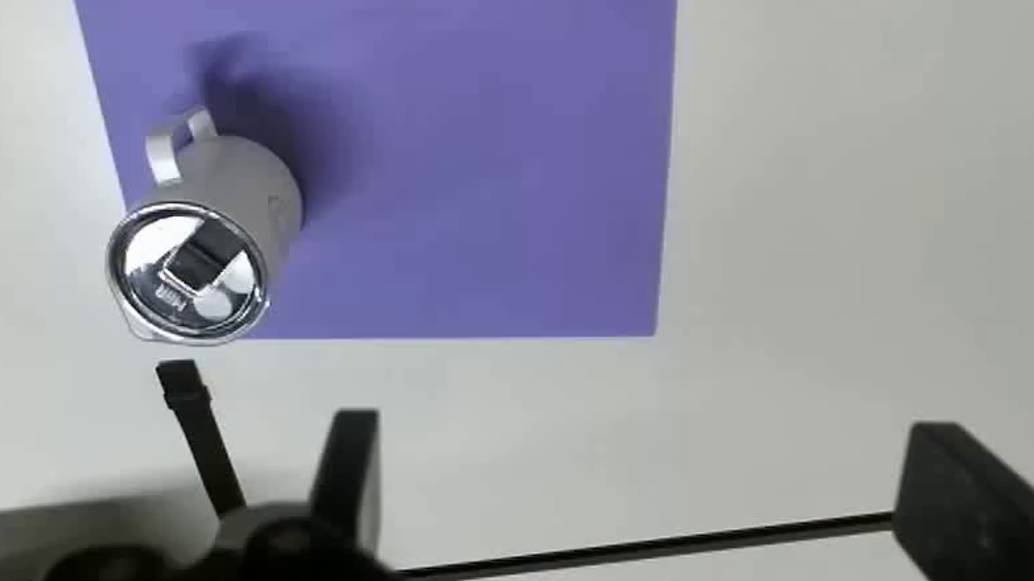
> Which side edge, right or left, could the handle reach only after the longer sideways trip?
right
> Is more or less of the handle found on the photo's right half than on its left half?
less
